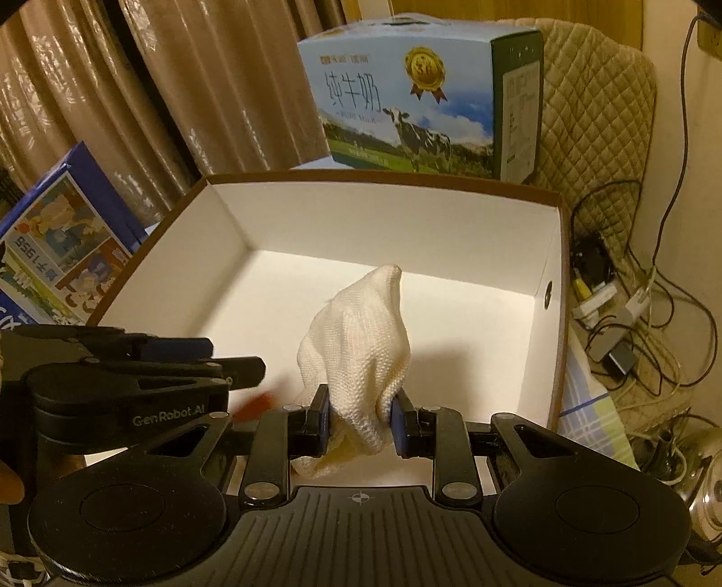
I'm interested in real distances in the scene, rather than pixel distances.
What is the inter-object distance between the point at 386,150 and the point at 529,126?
0.179 meters

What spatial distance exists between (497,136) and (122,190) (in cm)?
168.5

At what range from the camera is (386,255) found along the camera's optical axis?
1.055 feet

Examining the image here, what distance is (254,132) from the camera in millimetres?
1209

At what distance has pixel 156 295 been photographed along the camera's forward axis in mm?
298

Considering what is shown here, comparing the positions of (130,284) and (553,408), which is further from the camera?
(130,284)

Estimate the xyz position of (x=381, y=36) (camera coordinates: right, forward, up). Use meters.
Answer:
(0.021, 0.254, 0.276)

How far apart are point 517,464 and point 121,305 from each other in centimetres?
32.8

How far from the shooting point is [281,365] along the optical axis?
30.5 cm

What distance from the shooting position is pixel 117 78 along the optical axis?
0.811m

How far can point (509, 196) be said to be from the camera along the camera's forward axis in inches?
8.31

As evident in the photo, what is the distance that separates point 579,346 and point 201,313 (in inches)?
15.32

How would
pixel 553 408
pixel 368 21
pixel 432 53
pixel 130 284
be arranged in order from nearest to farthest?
pixel 553 408 < pixel 432 53 < pixel 130 284 < pixel 368 21

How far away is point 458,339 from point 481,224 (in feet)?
0.323

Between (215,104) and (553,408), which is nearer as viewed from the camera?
(553,408)

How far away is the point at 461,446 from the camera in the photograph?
74 millimetres

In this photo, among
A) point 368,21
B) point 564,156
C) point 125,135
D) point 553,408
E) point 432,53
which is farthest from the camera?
point 125,135

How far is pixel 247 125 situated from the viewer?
1172 mm

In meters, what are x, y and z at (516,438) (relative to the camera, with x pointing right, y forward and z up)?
(0.040, 0.075, -0.032)

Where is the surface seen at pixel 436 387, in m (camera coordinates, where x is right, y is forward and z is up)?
(0.061, 0.261, -0.059)

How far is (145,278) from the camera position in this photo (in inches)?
11.05

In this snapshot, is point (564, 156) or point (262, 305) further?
point (564, 156)

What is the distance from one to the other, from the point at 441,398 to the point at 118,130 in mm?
1561
